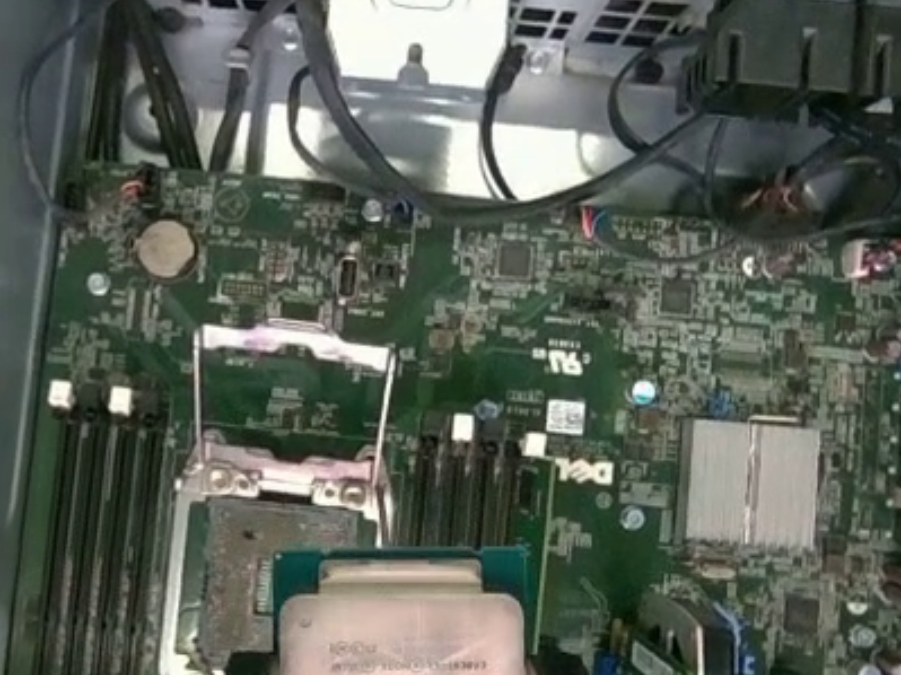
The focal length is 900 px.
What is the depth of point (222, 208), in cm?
32.0
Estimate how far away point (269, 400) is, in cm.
31.5
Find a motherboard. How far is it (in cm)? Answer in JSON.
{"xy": [651, 402], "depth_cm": 31.3}
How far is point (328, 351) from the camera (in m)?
0.271
